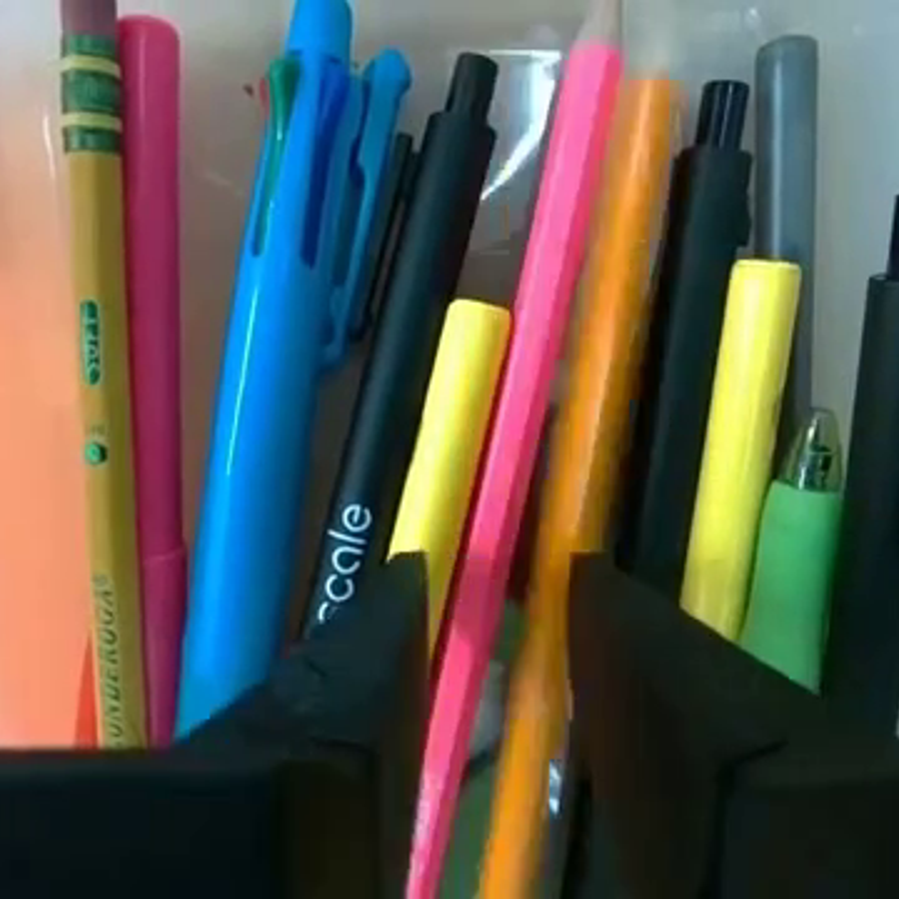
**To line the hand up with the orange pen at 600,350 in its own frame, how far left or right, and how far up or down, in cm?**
Shift 1.2 cm right and 3.1 cm up.

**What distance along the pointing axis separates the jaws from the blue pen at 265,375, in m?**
The blue pen at 265,375 is 0.007 m ahead.

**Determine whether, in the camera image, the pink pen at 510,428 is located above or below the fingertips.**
The pink pen at 510,428 appears above the fingertips in the camera image.

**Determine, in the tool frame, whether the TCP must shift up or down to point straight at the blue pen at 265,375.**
Move up.

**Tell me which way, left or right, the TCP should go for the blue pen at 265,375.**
I'm going with left.

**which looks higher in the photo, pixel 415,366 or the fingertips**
Pixel 415,366 is higher in the photo.

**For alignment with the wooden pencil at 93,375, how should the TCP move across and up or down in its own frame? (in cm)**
It's 5.7 cm left and 2.8 cm up.

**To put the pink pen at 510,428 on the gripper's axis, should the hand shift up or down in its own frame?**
Move up.

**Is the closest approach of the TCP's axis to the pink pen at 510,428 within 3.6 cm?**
yes

